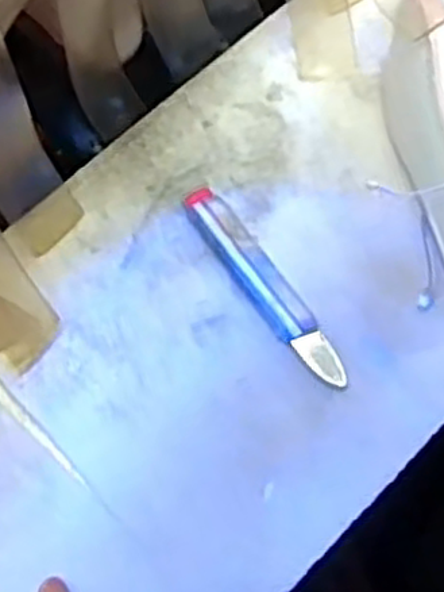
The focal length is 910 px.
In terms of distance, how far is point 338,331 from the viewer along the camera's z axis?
608 mm

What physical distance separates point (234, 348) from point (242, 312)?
2.6 cm

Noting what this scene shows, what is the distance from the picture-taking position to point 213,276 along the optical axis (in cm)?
62.8

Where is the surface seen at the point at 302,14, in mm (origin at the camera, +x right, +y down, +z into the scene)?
(63, -219, 694)

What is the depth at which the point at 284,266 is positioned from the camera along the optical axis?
2.047 feet

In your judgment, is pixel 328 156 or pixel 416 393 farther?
pixel 328 156

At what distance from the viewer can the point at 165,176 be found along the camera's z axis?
65.2cm

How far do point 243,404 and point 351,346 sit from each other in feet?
0.263

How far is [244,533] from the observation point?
566mm

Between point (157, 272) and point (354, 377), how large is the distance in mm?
150

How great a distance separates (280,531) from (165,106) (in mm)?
312

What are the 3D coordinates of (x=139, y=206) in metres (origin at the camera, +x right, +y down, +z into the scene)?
(-0.058, -0.064, 0.643)

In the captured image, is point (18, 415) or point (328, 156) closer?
point (18, 415)

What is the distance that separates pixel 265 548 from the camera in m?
0.562

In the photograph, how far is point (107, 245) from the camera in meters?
0.632

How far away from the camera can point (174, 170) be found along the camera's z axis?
65.4cm

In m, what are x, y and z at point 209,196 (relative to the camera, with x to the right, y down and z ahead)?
(-0.009, -0.070, 0.637)

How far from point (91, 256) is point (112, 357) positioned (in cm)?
7.4

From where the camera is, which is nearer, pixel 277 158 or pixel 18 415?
pixel 18 415

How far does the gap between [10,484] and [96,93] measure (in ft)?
1.008

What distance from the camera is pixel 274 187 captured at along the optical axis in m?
0.649
